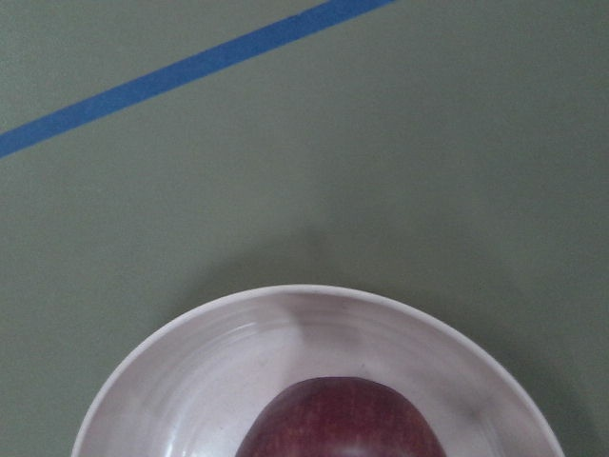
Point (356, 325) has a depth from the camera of 18 cm.
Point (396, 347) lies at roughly 18 cm from the camera.
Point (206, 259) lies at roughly 20 cm from the camera.
